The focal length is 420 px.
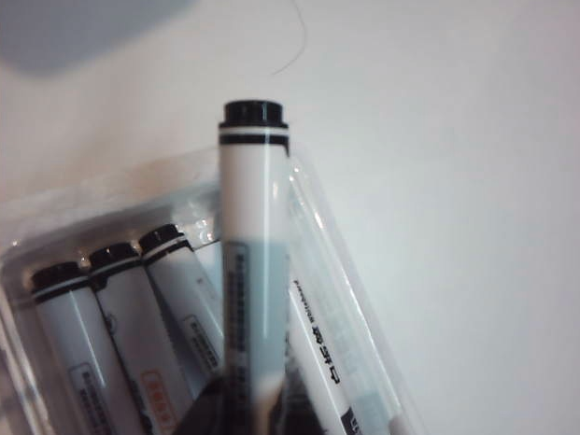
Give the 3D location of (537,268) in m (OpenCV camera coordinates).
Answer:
(0.124, 0.026, 0.213)

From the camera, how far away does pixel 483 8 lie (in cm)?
24.0

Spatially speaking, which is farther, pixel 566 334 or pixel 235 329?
pixel 566 334

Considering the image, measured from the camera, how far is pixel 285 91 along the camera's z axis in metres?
0.18

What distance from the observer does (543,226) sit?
221mm

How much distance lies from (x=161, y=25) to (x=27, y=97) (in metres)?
0.06

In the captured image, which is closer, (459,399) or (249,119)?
(249,119)

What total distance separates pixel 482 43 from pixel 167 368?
22.6 centimetres

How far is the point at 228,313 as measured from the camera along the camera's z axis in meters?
0.09

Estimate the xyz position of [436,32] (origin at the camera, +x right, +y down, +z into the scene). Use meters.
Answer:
(0.077, -0.097, 0.222)

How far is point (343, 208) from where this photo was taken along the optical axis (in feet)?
0.59

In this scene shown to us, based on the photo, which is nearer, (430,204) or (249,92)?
(249,92)

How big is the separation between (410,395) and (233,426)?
0.11 meters

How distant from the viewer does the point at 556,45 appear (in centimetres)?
25.8

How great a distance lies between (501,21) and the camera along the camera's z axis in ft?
0.80

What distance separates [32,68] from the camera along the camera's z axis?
0.478 ft

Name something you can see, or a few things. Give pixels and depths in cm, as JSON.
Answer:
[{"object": "held marker", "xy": [253, 226], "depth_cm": 8.3}]

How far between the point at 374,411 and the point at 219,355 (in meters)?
0.06
